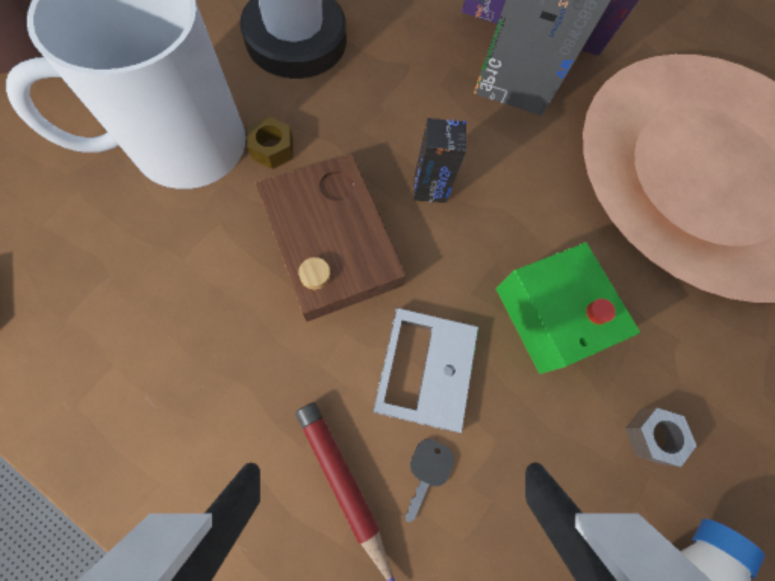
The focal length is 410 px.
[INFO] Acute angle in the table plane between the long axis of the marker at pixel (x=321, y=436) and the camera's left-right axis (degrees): 60
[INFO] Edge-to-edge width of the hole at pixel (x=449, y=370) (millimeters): 8
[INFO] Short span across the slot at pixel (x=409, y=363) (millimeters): 22
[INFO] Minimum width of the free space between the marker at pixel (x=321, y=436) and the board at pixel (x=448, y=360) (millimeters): 29
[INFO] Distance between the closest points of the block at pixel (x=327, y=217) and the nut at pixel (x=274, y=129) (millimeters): 22
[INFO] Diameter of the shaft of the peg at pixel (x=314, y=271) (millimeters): 20
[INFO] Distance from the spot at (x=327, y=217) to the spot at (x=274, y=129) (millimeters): 93
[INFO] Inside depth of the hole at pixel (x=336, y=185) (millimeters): 3
